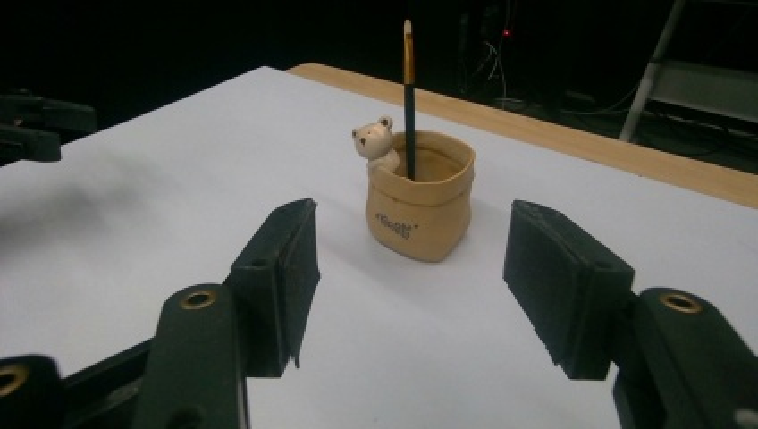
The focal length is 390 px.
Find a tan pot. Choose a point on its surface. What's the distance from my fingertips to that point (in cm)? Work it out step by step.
Where the fingertips would meet: at (408, 237), depth ≈ 11.2 cm
Tan pot: at (417, 210), depth ≈ 27.1 cm
Forward = object depth - fingertip depth = 27.1 - 11.2 = 15.9 cm
Right of the fingertips ≈ 1.8 cm
Down from the fingertips ≈ -1.0 cm
Straight-line distance = sqrt(forward^2 + right^2 + down^2) = sqrt(15.9^2 + 1.8^2 + (-1.0)^2) = 16.0 cm
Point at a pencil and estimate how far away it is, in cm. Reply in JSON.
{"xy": [408, 74], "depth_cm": 28.6}
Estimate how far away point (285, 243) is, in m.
0.08
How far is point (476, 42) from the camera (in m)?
1.86
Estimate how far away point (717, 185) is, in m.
0.39
